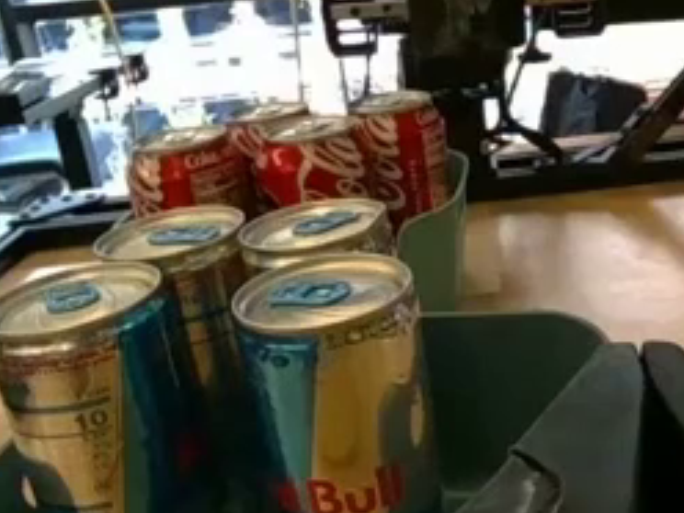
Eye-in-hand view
If you measured straight from the spot at <511, 282> to the spot at <564, 279> with a ruler, what would you get? I need it in inches. -> 1.5
How far away does the spot at <324, 255> sit from the point where this was shot? I need it in inches. -> 11.6
The spot at <415, 31> — depth? I need it in inches. -> 21.6
How far is it from the spot at <324, 255> over to the spot at <252, 365>? I need it in inches. -> 1.9
